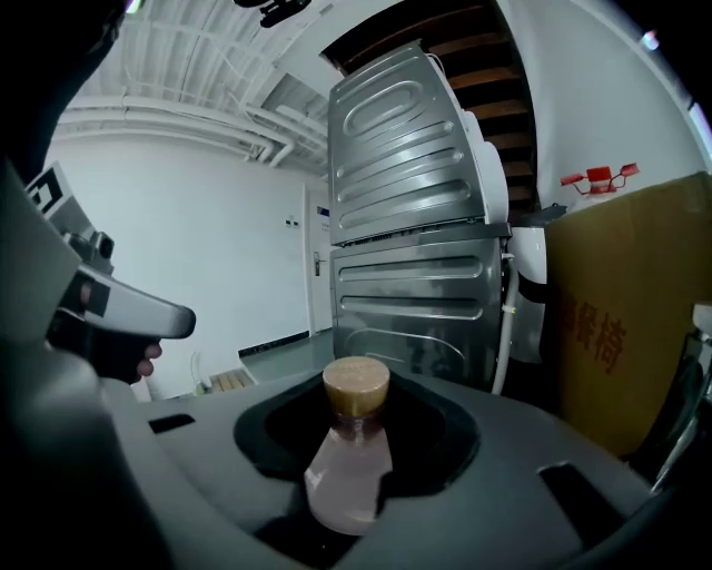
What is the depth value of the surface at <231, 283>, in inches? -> Roughly 59.4 inches from the viewpoint.
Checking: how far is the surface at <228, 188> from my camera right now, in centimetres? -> Its depth is about 141.7 centimetres.
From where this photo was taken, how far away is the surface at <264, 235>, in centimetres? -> It's roughly 176.7 centimetres from the lens.
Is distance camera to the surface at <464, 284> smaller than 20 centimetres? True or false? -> false
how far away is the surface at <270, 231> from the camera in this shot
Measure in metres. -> I'd estimate 1.830 metres.
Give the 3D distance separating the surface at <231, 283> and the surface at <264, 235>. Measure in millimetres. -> Roughly 653 millimetres in a straight line.
